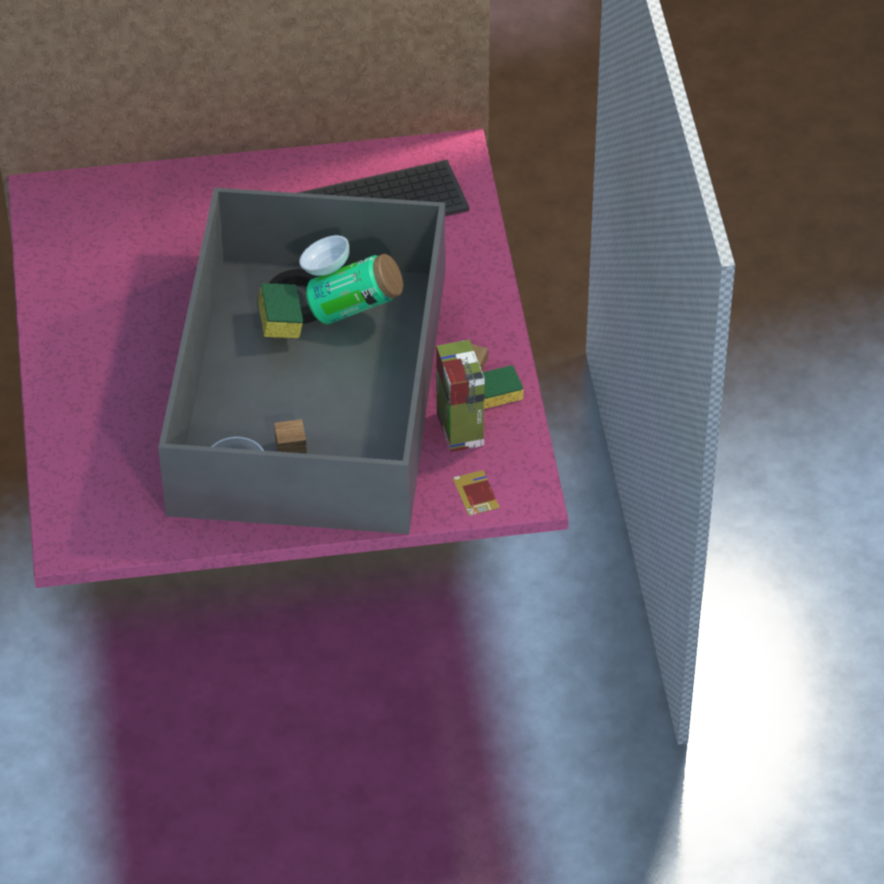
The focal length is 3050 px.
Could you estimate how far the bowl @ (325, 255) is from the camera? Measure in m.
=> Roughly 5.24 m
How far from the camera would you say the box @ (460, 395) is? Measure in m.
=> Roughly 4.97 m
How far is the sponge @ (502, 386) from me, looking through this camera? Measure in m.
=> Roughly 5.13 m
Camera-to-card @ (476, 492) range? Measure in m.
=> Roughly 5.01 m
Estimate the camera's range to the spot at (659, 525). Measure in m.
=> Roughly 5.43 m
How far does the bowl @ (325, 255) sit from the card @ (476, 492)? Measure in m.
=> Roughly 0.53 m
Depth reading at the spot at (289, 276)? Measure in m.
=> Roughly 5.31 m
